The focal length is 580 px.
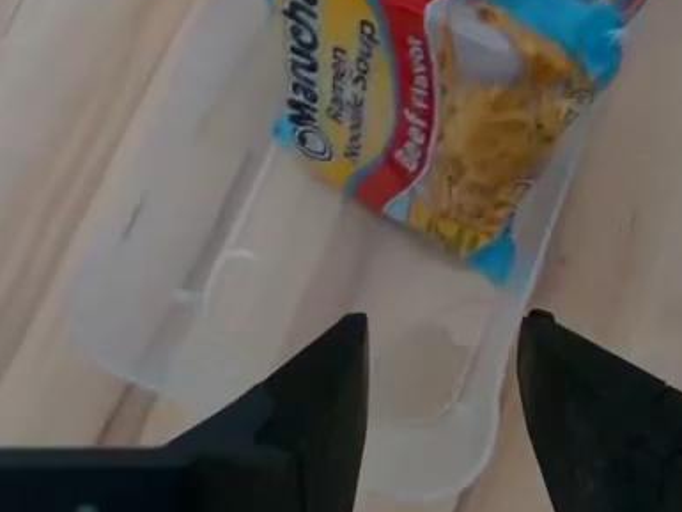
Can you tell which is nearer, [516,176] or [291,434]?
[291,434]

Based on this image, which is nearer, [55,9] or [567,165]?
[567,165]

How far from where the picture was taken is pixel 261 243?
0.268 metres

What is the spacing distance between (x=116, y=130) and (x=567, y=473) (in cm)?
26.8

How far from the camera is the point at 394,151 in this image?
20.5 cm

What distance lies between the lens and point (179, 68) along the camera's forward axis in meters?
0.291

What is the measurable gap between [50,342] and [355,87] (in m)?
0.183

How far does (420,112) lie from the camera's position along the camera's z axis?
18.0 centimetres

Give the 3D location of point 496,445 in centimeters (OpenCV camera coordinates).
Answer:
(6.6, 8.0, 23.8)

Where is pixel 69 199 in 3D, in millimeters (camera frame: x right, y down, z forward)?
(-127, -27, 284)

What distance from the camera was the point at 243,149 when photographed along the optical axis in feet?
0.914

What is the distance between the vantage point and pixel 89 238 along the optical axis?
27.9 cm

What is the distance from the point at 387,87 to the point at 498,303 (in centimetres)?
11.5

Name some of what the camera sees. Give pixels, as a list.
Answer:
- clear tub (273, 328)

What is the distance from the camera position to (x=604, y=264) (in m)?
0.247

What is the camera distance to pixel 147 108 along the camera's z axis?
0.289 metres

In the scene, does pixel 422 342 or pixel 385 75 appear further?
pixel 422 342

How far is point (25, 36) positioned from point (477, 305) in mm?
264
